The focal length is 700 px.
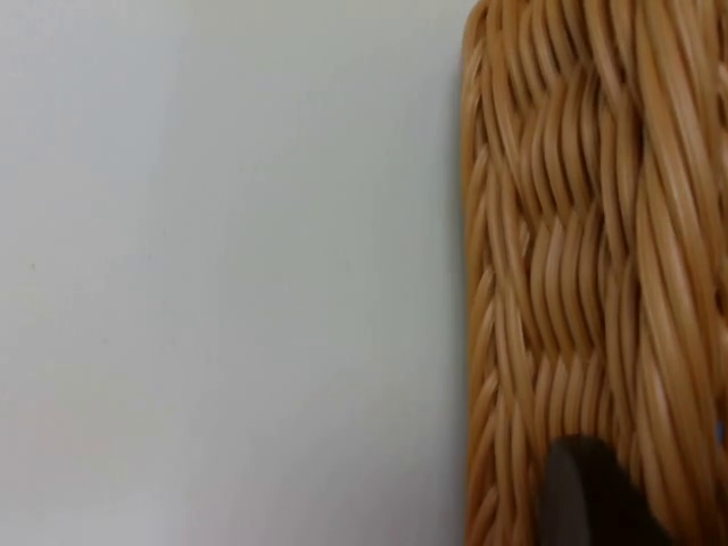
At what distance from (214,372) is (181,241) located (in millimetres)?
29

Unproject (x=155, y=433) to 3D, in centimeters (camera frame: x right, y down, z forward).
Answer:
(-4.3, 3.0, 14.2)

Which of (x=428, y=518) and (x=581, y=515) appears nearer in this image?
(x=581, y=515)

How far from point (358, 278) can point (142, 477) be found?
6.6 cm

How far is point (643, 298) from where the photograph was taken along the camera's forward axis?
10.1 cm

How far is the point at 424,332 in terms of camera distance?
183 millimetres

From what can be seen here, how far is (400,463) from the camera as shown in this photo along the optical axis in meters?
0.177

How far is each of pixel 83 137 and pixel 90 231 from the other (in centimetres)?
1.8

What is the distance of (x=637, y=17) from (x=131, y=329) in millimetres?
106

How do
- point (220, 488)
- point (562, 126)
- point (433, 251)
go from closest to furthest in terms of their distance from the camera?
point (562, 126)
point (220, 488)
point (433, 251)

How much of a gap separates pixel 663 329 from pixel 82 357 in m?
0.102

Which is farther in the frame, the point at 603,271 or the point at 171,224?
the point at 171,224

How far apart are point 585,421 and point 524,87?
0.206 feet

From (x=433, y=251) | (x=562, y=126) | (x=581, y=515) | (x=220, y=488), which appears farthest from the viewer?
(x=433, y=251)

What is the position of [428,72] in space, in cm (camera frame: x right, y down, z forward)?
(1.6, -5.7, 18.6)

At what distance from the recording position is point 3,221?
0.125 meters

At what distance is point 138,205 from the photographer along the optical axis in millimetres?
141

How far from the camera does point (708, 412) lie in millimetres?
98

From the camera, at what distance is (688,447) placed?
0.097 meters

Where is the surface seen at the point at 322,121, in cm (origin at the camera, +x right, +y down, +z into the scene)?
(-1.1, -3.9, 16.7)

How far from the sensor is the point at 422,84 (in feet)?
0.606

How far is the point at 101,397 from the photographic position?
0.445 feet

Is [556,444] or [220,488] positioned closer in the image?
[556,444]
